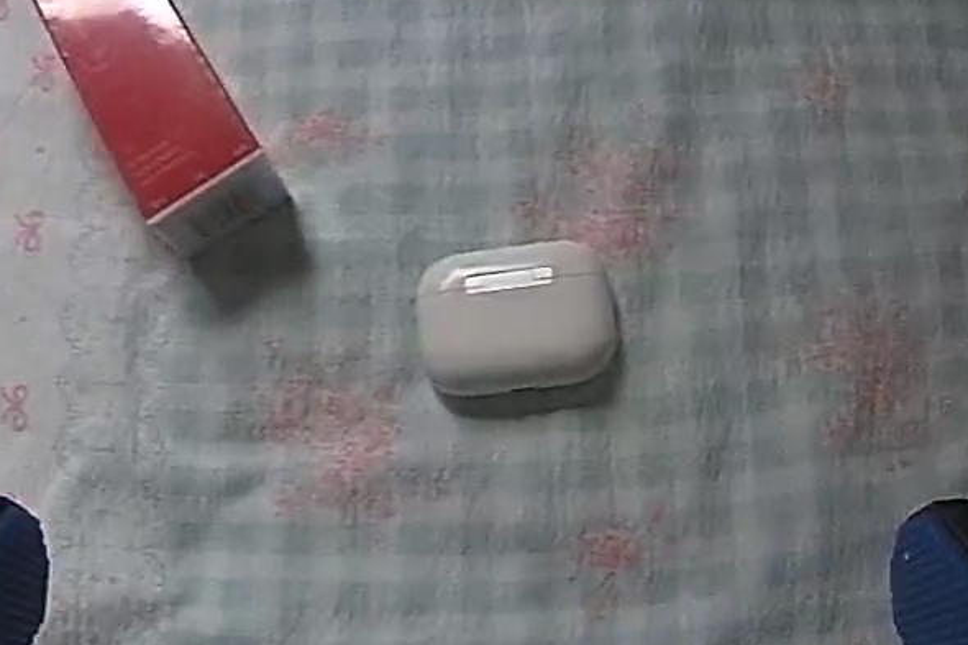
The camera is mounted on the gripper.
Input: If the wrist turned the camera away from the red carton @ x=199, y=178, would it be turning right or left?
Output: Right.
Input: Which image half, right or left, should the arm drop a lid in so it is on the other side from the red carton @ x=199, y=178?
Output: Right.
